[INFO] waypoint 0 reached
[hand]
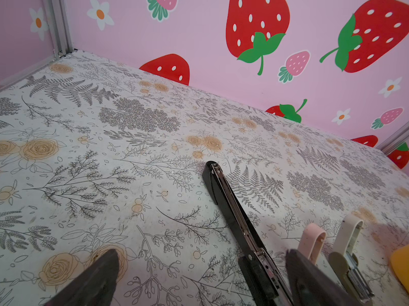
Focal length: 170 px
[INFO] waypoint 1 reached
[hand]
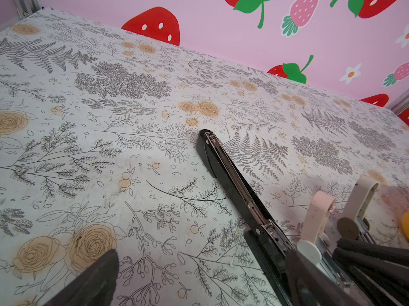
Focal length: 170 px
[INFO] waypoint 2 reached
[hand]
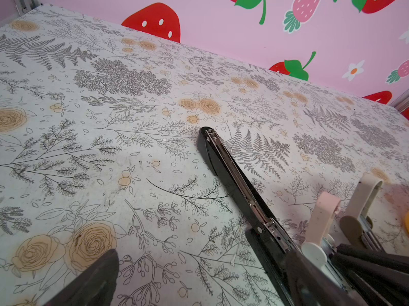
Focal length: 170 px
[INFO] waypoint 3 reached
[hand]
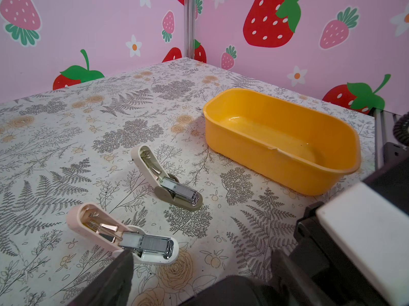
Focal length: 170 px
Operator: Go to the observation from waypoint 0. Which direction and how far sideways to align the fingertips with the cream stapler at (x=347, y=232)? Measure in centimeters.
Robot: Right: 20.7cm.
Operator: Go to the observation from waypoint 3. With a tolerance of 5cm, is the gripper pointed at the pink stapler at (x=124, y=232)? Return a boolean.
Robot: False
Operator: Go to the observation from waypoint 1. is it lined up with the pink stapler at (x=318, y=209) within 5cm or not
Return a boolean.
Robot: False
